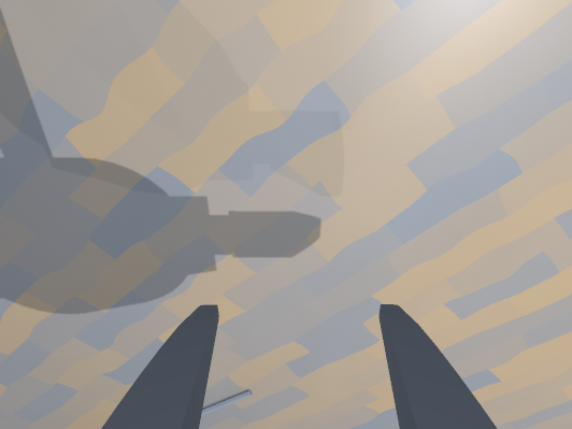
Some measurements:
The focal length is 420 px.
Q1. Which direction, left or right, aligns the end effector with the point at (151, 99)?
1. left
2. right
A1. 1.

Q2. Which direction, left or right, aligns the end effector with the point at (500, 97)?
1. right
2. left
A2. 1.

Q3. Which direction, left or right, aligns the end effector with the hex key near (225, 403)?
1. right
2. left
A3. 2.

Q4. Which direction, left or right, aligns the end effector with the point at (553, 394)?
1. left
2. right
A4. 2.

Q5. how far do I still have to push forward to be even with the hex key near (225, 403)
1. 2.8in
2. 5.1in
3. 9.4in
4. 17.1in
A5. 1.

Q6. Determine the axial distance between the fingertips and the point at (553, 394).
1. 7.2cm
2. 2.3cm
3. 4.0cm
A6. 1.

